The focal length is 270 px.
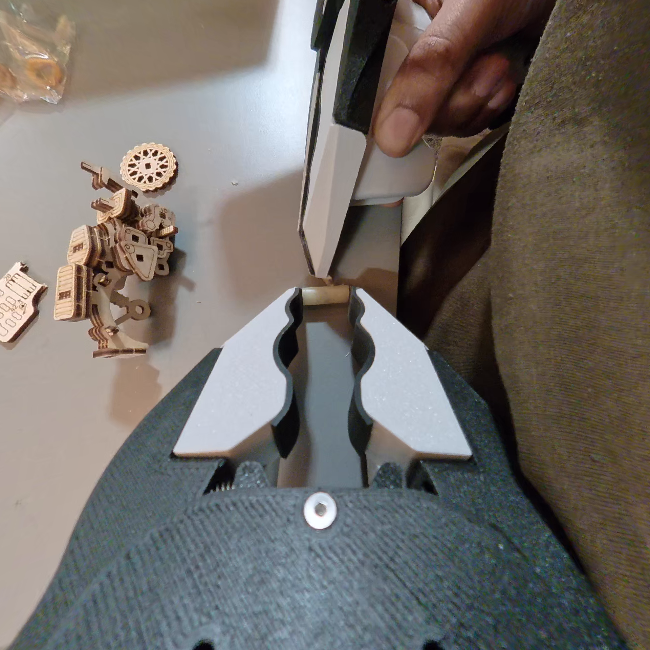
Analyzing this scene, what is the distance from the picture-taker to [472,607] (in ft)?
0.131

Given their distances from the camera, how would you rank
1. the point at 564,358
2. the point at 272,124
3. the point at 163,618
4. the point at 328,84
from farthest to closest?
1. the point at 272,124
2. the point at 328,84
3. the point at 564,358
4. the point at 163,618

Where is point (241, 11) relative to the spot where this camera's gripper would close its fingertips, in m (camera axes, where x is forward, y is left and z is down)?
(0.043, 0.060, -0.210)

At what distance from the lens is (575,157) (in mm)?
68

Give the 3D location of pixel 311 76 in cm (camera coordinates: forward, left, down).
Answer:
(18.4, 0.9, -16.8)

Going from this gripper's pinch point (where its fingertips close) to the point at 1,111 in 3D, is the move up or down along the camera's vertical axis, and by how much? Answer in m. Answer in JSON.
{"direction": "up", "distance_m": 0.124}

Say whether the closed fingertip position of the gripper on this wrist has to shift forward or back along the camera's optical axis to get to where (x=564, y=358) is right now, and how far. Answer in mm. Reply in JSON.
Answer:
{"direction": "back", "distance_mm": 93}

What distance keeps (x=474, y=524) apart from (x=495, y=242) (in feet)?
0.273

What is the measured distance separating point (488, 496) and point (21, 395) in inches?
8.22

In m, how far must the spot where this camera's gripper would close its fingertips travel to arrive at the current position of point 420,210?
0.086

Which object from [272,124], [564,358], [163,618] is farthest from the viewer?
[272,124]

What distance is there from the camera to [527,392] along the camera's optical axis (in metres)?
0.066

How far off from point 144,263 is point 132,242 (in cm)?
1.0

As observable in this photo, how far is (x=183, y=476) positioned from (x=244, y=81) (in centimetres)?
23.4

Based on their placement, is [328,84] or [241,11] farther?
[241,11]

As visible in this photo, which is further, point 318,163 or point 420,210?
point 420,210

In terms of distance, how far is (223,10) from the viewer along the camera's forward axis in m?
0.196

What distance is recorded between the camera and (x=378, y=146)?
4.60 inches

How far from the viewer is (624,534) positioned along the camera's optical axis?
0.047m

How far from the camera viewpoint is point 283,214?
164 millimetres

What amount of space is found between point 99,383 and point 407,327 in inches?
6.61

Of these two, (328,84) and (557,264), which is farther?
(328,84)

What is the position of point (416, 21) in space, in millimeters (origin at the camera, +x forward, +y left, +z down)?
(113, -38, -125)

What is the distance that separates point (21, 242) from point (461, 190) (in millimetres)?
256

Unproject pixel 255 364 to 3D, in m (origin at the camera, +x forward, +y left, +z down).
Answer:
(0.089, 0.023, 0.013)

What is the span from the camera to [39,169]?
0.552 ft

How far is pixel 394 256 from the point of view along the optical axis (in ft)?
0.519
